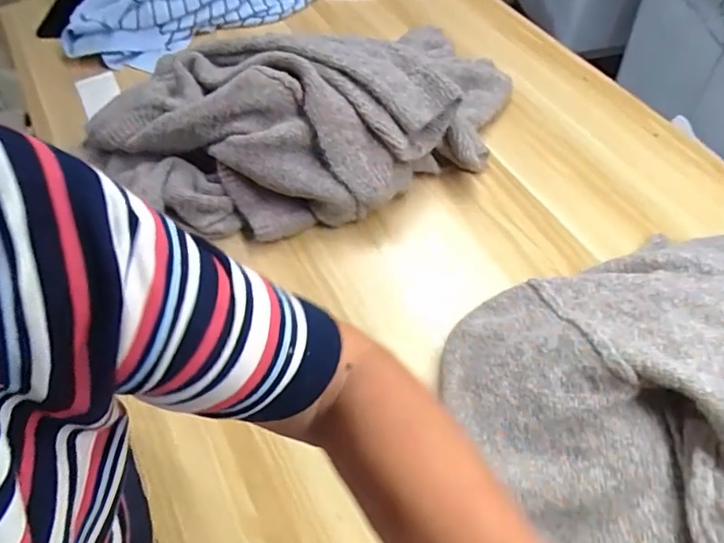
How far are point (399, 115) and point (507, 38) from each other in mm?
472

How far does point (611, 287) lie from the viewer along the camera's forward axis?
1.973ft

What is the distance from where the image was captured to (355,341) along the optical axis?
1.030 feet

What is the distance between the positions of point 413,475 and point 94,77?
112.9 centimetres

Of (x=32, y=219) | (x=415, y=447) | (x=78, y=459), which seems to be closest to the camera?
(x=32, y=219)

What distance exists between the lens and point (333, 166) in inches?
28.95

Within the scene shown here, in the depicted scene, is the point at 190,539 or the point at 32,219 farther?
the point at 190,539

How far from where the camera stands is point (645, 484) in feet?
1.607

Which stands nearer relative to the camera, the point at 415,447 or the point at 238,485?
the point at 415,447

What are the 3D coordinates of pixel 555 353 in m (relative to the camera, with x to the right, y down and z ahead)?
(0.207, 0.088, 0.545)

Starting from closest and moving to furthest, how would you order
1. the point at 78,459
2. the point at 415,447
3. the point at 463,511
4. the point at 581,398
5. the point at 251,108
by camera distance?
the point at 463,511 → the point at 415,447 → the point at 78,459 → the point at 581,398 → the point at 251,108

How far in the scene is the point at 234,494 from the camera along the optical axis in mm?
603

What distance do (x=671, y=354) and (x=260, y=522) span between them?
0.474 metres

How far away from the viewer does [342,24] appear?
1.169 m

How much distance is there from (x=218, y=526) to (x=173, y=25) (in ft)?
3.106

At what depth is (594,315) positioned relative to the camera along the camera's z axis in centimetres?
58.5

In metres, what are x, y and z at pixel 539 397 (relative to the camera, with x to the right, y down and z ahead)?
(0.189, 0.133, 0.544)

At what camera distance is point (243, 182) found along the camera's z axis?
2.503ft

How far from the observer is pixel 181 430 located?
64.0 centimetres

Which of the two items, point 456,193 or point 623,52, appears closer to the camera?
point 456,193

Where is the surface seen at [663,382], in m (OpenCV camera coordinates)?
(0.279, 0.103, 0.474)

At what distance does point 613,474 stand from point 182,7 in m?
1.116

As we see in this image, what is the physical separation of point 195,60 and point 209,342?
2.413 feet
